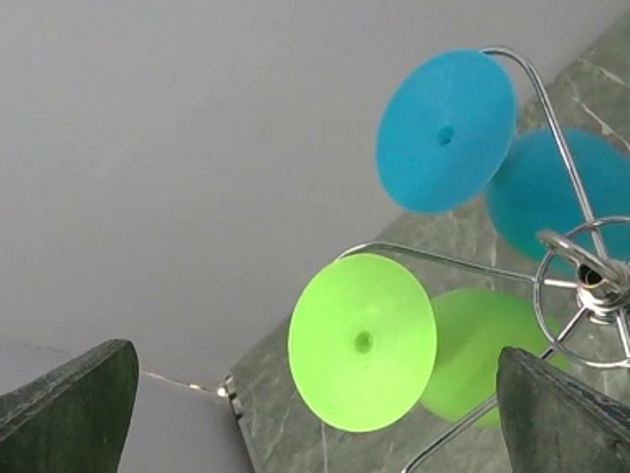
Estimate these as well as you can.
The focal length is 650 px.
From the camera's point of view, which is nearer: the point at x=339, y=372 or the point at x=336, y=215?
the point at x=339, y=372
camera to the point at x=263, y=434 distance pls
73.1 centimeters
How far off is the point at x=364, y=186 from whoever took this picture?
68.2 centimeters
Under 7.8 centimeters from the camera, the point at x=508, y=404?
no
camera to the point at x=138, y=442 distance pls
65.6 centimeters
